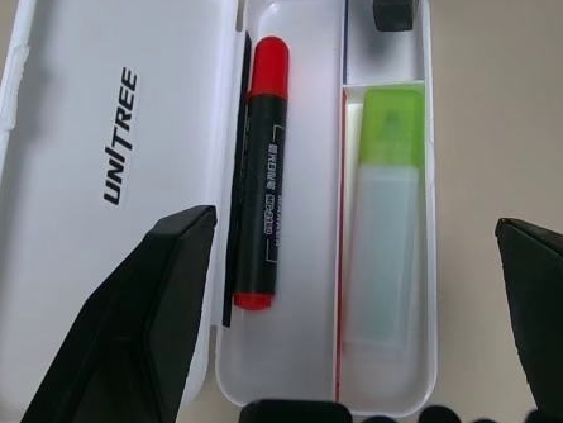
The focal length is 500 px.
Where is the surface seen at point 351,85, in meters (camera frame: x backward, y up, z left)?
(-0.221, 0.056, -0.031)

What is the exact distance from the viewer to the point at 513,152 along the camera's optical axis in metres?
0.205

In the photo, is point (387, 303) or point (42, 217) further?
point (387, 303)

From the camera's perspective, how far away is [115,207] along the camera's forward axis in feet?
0.615

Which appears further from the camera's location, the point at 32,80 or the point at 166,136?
the point at 166,136

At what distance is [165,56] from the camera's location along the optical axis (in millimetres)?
213

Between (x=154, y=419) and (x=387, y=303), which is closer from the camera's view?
(x=154, y=419)

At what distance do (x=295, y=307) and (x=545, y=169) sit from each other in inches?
4.68

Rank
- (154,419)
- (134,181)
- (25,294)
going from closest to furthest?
(154,419)
(25,294)
(134,181)

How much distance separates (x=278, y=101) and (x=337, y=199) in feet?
0.169

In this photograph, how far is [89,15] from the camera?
189mm

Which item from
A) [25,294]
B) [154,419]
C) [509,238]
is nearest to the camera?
[154,419]

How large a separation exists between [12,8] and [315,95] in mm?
190

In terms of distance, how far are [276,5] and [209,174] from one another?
0.095 m

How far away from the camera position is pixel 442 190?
0.687 ft

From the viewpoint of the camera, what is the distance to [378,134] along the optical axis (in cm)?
20.8

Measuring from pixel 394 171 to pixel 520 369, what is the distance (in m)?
0.091

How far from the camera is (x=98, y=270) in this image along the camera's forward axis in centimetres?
17.8

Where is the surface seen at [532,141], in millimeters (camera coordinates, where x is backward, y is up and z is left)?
(-204, 30, -106)

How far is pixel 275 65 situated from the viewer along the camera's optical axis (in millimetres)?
230

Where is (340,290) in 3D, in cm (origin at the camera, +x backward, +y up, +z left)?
(-20.4, -3.2, -2.4)

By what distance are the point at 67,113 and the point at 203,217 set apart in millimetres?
91

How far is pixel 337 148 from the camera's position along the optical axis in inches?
8.73
